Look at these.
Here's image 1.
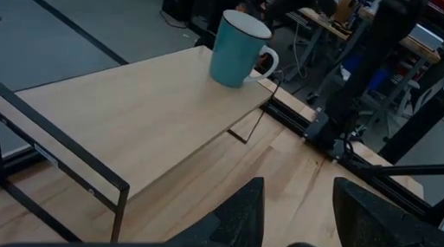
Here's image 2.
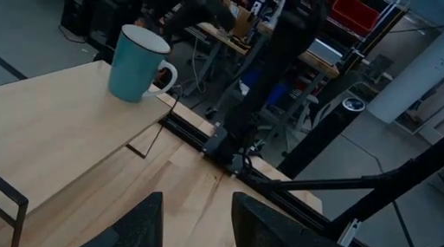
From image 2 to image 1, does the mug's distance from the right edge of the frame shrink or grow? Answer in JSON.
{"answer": "shrink"}

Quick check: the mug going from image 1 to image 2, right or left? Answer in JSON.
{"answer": "left"}

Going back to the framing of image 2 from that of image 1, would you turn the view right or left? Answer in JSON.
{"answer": "right"}

